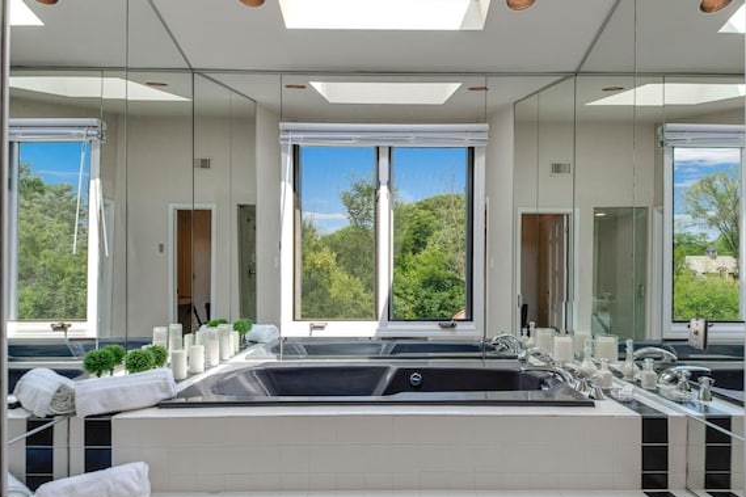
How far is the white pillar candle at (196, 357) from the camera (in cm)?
256.1
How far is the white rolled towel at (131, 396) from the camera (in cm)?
189.2
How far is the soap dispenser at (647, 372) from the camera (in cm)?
215.6
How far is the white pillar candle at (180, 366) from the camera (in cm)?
242.6
